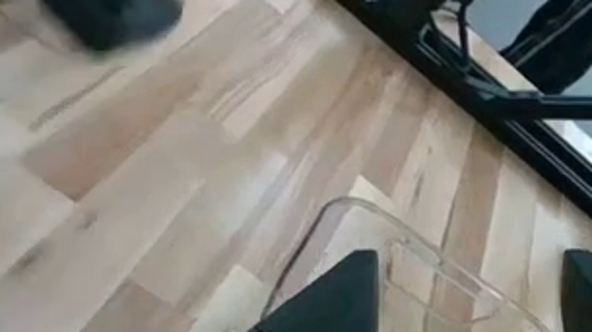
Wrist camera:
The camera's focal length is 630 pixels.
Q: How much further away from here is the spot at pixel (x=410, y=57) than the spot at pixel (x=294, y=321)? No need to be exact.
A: Roughly 0.57 m
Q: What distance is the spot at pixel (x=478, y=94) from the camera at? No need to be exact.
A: Roughly 0.64 m
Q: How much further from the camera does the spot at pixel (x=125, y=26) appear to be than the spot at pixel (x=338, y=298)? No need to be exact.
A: Roughly 0.16 m
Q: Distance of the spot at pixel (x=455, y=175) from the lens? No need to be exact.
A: Roughly 0.57 m
